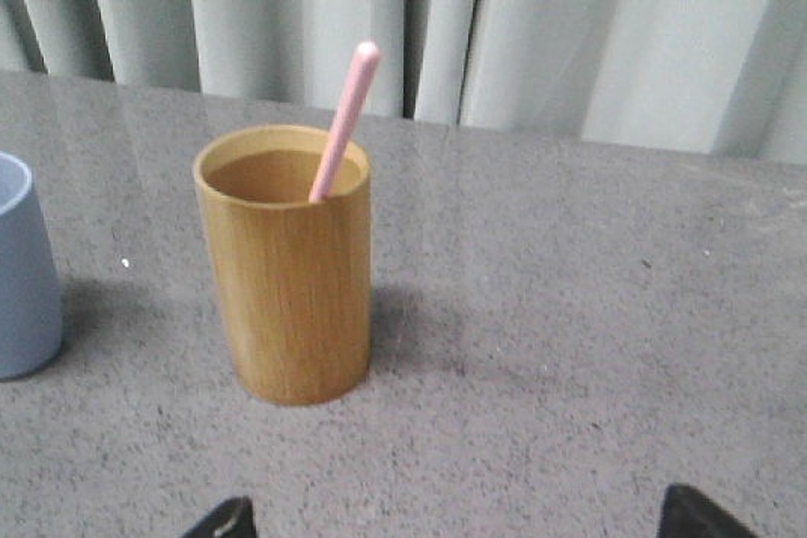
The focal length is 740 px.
A grasp on the bamboo holder near x=291, y=256 requires a jaw opening of about 0.076 m.
The maximum extent of the bamboo holder near x=291, y=256 is roughly 0.146 m.
The bamboo holder near x=291, y=256 appears at a camera distance of 0.342 m.
